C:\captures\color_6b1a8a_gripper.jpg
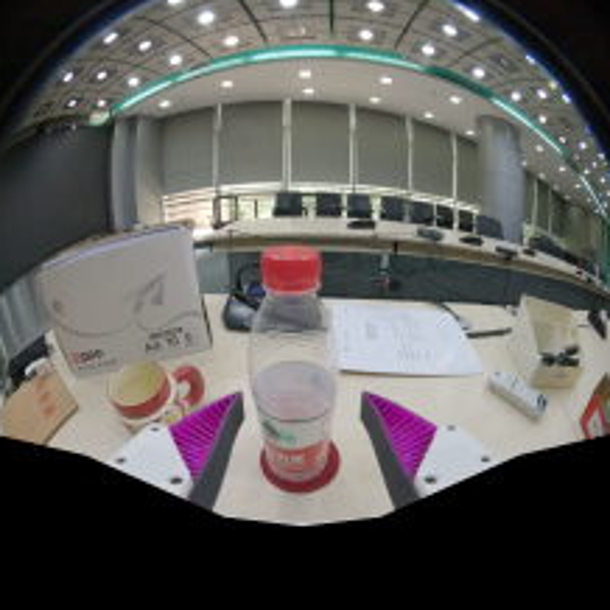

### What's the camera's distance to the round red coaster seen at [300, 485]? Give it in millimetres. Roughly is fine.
204

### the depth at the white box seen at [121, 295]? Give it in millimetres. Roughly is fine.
294

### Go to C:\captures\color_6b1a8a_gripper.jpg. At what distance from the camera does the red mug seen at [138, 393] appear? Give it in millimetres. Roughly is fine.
199

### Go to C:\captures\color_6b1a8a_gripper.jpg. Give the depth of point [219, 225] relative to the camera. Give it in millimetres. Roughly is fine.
3781

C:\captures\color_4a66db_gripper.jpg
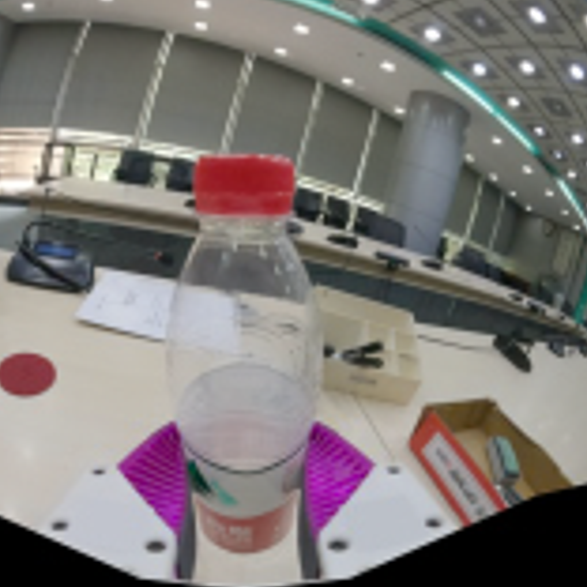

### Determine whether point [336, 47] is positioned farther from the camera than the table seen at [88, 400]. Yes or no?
Yes

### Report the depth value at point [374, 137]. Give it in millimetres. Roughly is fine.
5716

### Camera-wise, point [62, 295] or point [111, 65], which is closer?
point [62, 295]

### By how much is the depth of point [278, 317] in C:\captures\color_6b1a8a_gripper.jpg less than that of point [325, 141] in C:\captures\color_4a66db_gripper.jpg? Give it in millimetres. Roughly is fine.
5213

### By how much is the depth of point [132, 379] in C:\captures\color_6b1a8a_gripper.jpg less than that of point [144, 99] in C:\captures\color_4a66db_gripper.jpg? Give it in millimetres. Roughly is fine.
3543

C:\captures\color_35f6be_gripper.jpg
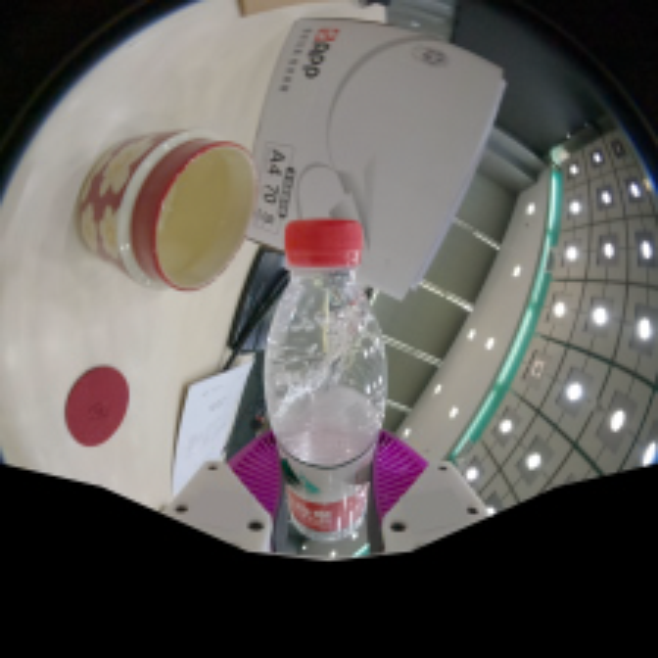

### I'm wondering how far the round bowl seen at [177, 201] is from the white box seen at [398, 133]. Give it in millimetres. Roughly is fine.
189

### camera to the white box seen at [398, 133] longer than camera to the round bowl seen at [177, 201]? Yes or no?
Yes

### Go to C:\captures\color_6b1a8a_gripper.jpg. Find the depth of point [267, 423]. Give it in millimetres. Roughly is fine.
161

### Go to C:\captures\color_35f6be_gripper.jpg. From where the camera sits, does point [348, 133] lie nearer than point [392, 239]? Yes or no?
Yes

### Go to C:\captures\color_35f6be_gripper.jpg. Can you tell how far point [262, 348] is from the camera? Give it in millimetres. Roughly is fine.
468

